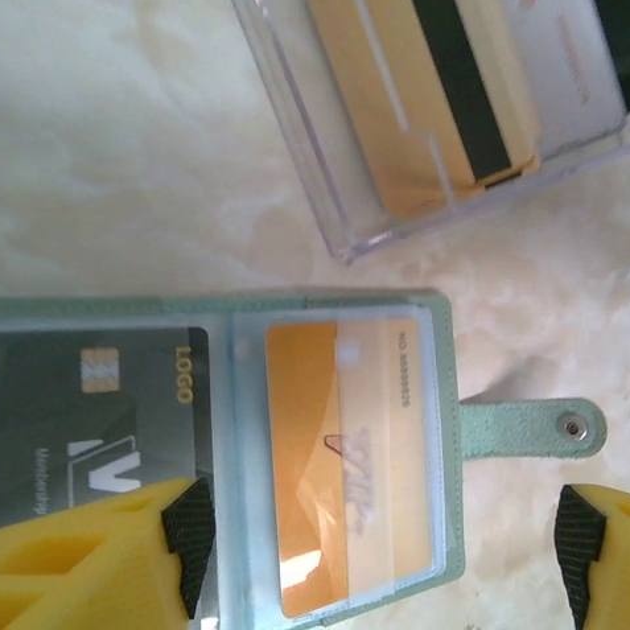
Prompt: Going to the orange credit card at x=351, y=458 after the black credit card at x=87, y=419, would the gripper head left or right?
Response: right

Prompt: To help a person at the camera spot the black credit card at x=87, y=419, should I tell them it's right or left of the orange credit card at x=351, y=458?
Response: left

